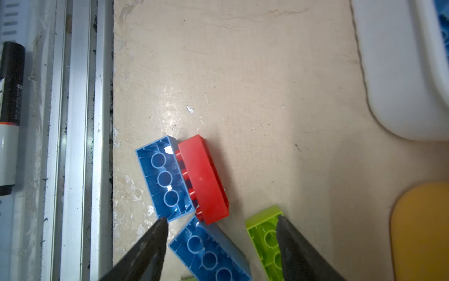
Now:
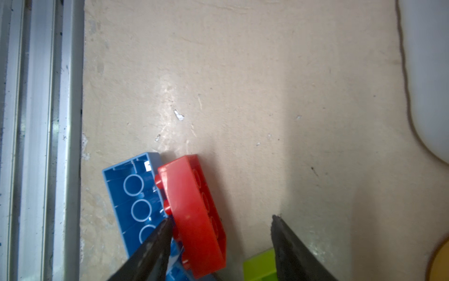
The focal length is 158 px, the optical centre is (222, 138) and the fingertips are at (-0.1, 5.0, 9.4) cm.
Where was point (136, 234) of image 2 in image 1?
[162, 197]
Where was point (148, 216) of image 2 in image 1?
[170, 184]
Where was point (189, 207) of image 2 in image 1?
[201, 171]
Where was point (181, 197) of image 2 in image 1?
[196, 165]
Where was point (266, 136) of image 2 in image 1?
[259, 122]
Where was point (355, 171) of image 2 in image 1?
[329, 145]
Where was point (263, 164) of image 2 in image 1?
[258, 144]
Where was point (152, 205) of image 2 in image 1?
[173, 175]
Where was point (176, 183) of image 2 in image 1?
[192, 154]
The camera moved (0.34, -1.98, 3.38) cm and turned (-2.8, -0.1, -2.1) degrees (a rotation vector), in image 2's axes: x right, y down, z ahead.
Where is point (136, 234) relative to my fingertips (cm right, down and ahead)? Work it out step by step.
In image 1: (162, 197)
Lens distortion: small
Corrected for the turn = (162, 197) rotated by (2.8, 0.1, 2.1) degrees = (161, 186)
Disparity in y = 186 - 234 = -48 px
Pixels from centre = 186 - 138 = 48 px
Depth = (focal length · move down - pixels from centre · move ahead) / disparity = (158 · (-1.98) - 48 · 3.38) / (-48) = (-312.84 - 162.24) / (-48) = -475.08 / (-48) = 9.9 cm
Right of the camera ≈ -5.3 cm
Down from the camera ≈ 5.7 cm
From the fingertips = (right, down, depth) - fingertips = (-5.3, 5.7, 9.9) - (-0.1, 5.0, 9.4) = (-5.2, 0.7, 0.5) cm
Between the fingers? no
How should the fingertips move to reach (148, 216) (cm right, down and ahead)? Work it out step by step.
In image 1: (170, 184)
Lens distortion: small
Corrected for the turn = (170, 184) rotated by (2.8, 0.1, 2.1) degrees = (169, 174)
Disparity in y = 174 - 216 = -42 px
Pixels from centre = 174 - 138 = 36 px
Depth = (focal length · move down - pixels from centre · move ahead) / disparity = (158 · (-1.98) - 36 · 3.38) / (-42) = (-312.84 - 121.68) / (-42) = -434.52 / (-42) = 10.3 cm
Right of the camera ≈ -4.8 cm
Down from the camera ≈ 4.8 cm
From the fingertips = (right, down, depth) - fingertips = (-4.8, 4.8, 10.3) - (-0.1, 5.0, 9.4) = (-4.7, -0.2, 0.9) cm
Between the fingers? maybe
